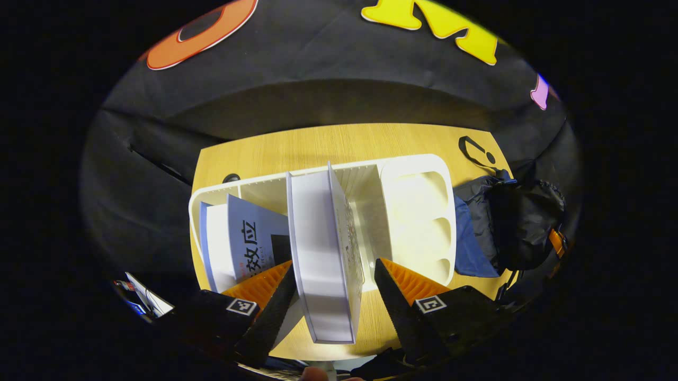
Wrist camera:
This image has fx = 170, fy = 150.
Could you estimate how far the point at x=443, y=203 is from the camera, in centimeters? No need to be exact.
About 19 centimeters
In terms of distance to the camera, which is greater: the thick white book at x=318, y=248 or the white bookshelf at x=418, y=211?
The white bookshelf
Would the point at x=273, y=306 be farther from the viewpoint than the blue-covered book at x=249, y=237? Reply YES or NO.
NO
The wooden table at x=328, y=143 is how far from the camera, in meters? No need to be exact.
About 0.40 meters
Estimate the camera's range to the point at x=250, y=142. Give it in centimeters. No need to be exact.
About 39 centimeters
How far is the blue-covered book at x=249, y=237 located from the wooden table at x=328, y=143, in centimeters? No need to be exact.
About 34 centimeters
